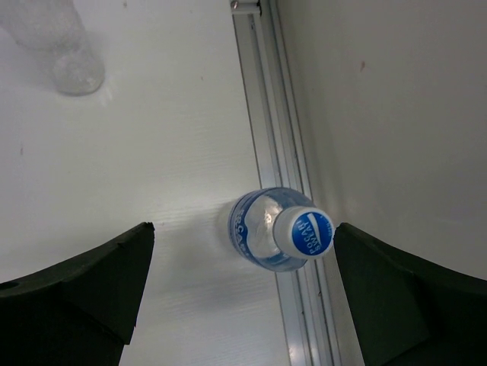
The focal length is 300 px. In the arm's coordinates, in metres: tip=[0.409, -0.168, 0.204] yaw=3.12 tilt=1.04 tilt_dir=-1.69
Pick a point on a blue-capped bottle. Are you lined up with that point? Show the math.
Blue-capped bottle: at (278, 230)
Spot straight below the gripper: (224, 234)
Offset right in the image ~ 0.024 m
Offset up in the image ~ 0.001 m
Image right, in the arm's axes = (cos(yaw), sin(yaw)) = (cos(3.12), sin(3.12)) = (-1.000, 0.022)
Image up, in the arm's axes = (-sin(yaw), cos(yaw)) = (-0.022, -1.000)
Move = offset right * image right + offset up * image up = 0.024 * (-1.000, 0.022) + 0.001 * (-0.022, -1.000) = (-0.024, 0.000) m
New position = tip + move = (0.409, -0.168) + (-0.024, 0.000) = (0.385, -0.168) m
Distance to move = sqrt((-0.024)**2 + 0.000**2) = 0.024 m
Lined up (within 0.02 m)? 0.024 >= 0.02, so no
